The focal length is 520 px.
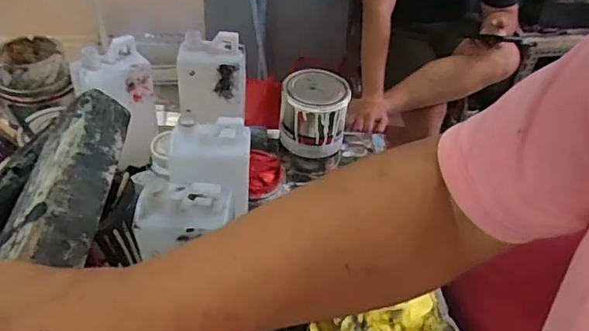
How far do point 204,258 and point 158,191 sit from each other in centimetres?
27.6

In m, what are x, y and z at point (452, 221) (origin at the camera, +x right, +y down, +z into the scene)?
(0.102, 0.035, 0.333)

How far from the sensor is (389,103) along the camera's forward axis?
1.518m

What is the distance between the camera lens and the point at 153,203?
542 mm

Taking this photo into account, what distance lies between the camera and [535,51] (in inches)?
78.17

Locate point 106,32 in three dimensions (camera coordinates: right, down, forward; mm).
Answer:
(-887, -633, 2438)

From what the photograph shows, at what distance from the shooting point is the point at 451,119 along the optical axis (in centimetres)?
228.2

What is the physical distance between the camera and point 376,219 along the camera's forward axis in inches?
12.10

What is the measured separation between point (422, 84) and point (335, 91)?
0.803m

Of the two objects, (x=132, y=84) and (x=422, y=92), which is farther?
(x=422, y=92)

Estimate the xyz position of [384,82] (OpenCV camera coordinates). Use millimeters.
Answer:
(267, -249, 1514)

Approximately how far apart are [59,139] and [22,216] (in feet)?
0.209

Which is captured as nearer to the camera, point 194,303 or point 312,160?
point 194,303

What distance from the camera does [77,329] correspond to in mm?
227

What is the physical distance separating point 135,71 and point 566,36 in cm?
188.5

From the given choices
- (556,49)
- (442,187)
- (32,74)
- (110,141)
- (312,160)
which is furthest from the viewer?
(556,49)

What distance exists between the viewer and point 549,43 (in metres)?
1.986

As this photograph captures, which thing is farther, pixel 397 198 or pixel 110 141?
pixel 110 141

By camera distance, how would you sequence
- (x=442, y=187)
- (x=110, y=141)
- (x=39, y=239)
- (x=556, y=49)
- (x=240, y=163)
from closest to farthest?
(x=39, y=239), (x=442, y=187), (x=110, y=141), (x=240, y=163), (x=556, y=49)

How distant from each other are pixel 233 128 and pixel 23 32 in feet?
7.218

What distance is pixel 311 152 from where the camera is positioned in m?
0.859

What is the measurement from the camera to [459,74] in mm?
1552

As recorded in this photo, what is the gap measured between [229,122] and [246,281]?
36.1cm
